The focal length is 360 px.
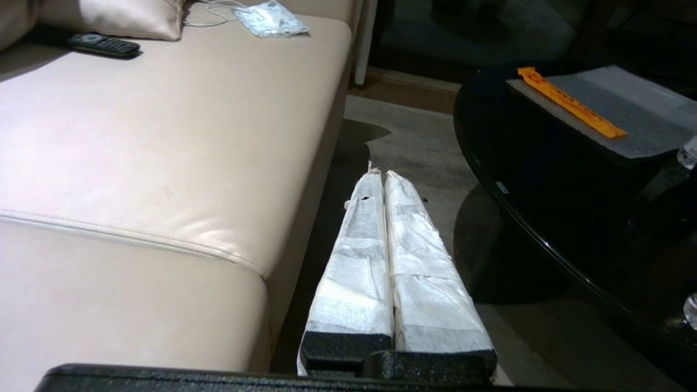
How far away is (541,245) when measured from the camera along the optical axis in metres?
0.45

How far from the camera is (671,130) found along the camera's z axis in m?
0.74

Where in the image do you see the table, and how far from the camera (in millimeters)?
(490, 179), 530 millimeters

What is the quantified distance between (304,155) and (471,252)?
2.213ft

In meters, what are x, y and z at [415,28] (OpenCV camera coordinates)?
(0.313, -0.818, 1.645)

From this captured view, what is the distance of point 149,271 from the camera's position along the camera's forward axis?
35.5 cm

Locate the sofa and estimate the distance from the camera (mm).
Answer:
[164, 164], 460 mm

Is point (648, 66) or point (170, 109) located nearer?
point (170, 109)

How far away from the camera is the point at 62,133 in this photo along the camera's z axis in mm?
480

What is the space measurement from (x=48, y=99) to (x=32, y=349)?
1.365 ft

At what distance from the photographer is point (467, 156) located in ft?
1.89

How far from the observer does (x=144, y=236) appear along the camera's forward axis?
386mm

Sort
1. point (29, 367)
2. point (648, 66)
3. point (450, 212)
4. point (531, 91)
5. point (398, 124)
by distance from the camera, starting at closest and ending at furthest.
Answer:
point (29, 367) → point (531, 91) → point (450, 212) → point (398, 124) → point (648, 66)

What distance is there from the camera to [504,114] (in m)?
0.70

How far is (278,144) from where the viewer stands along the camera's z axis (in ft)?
1.72

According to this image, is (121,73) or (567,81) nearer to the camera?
(121,73)

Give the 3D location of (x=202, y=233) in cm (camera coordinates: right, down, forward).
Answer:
(-16.4, 3.6, 39.6)

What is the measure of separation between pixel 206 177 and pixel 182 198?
0.04 meters

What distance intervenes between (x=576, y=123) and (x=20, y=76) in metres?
0.99
